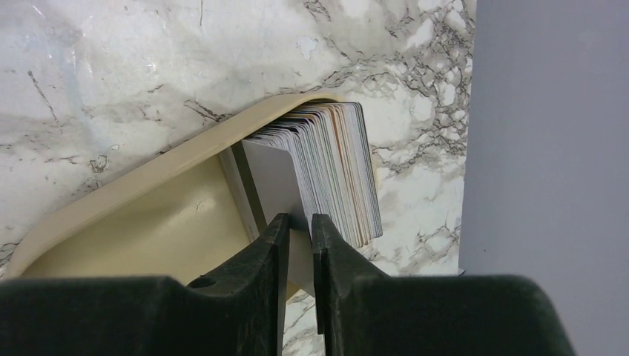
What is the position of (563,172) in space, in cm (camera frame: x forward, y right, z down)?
(33.0, 25.6, -0.8)

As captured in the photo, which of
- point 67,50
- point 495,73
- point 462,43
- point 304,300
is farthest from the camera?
point 495,73

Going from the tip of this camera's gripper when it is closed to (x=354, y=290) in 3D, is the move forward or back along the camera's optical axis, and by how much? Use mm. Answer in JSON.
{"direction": "back", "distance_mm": 113}

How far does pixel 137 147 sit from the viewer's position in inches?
6.29

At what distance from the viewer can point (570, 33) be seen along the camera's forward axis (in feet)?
0.955

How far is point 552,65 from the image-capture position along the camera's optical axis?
30.8 cm

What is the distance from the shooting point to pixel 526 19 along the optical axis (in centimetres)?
31.3

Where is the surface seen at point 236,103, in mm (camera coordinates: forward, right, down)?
(186, -47, -45)

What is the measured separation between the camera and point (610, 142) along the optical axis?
292mm

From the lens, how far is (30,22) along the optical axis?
12.7 cm

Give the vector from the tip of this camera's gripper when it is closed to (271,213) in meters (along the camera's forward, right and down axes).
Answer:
(0.022, -0.018, -0.001)

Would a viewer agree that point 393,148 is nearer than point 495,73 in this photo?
Yes

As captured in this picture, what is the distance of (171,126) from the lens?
16.7 cm

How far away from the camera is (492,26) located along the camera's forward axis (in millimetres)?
337

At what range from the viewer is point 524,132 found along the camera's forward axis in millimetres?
346

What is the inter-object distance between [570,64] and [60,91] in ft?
1.278

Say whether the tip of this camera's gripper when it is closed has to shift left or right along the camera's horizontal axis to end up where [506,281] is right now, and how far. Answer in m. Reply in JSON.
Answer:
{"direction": "right", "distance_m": 0.027}

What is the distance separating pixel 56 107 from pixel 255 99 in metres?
0.096

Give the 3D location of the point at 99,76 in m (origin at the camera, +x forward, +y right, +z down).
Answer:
(0.144, -0.099, -0.047)

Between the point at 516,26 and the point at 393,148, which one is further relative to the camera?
the point at 516,26

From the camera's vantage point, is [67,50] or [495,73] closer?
[67,50]

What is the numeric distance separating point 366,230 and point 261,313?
0.121 metres

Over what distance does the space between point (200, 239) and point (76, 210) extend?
0.065m

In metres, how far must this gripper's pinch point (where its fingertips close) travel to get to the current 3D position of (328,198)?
0.018

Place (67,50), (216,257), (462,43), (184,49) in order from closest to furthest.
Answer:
(67,50), (184,49), (216,257), (462,43)

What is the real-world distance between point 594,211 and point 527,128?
0.340 feet

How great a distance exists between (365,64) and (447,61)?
0.369ft
